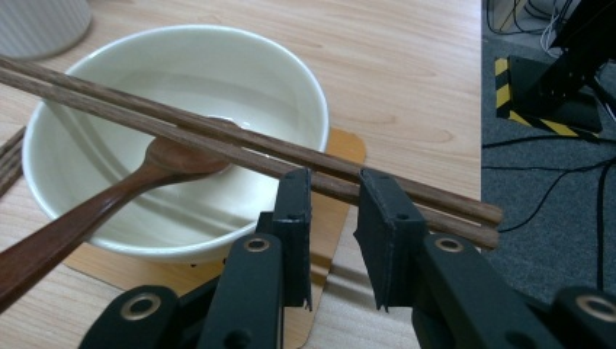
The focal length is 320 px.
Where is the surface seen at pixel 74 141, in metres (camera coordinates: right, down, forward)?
(-0.104, -0.014, 0.140)

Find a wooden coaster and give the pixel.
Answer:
[342, 153]

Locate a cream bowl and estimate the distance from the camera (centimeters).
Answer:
(313,109), 14.9 centimeters

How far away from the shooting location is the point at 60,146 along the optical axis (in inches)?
5.18

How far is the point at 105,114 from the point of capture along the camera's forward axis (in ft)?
0.439

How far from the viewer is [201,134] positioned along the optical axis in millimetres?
122

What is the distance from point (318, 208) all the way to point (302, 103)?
6.4cm

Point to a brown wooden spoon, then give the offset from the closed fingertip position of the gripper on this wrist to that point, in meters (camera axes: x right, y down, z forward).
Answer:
[109, 202], offset (-0.077, 0.003, -0.004)

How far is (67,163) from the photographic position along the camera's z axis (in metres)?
0.133

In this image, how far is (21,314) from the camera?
0.494 ft

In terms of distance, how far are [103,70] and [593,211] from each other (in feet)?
3.997

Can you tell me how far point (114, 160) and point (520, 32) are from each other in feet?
5.478

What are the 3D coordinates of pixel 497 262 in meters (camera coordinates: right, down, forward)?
(0.498, 0.230, 0.819)

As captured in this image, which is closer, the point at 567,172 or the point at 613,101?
the point at 567,172

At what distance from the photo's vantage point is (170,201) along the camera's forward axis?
0.591 ft

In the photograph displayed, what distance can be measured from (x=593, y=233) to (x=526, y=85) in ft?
1.822

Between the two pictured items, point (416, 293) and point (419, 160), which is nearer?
point (416, 293)

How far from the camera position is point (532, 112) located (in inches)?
42.61

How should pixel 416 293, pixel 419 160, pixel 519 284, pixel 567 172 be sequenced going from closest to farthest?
pixel 416 293 → pixel 419 160 → pixel 519 284 → pixel 567 172

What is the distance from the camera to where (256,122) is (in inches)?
7.47
